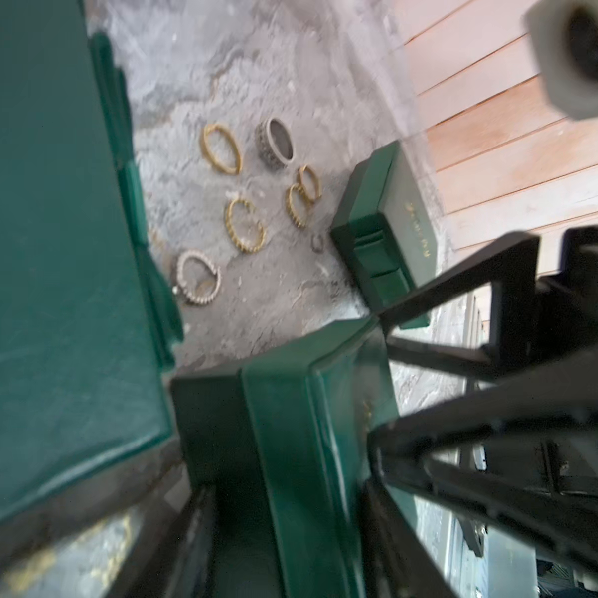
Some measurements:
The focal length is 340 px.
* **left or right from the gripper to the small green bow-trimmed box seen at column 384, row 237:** Right
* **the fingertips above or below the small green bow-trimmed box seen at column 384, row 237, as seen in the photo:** Below
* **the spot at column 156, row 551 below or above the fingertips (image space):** Below
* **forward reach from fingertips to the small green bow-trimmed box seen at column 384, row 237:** 11.1 centimeters
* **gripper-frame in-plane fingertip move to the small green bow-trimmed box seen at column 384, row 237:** Right by 5.0 centimeters, then up by 3.8 centimeters
